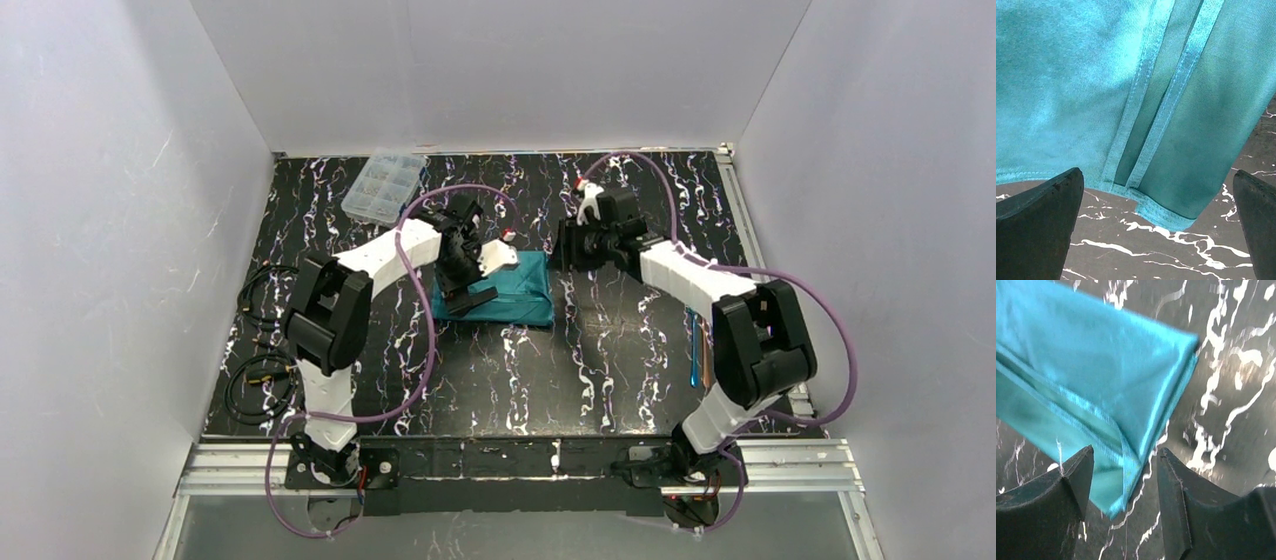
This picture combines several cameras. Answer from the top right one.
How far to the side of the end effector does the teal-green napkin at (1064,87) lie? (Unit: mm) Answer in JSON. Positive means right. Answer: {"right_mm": -53}
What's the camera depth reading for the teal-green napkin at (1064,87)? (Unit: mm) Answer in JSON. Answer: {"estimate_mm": 145}
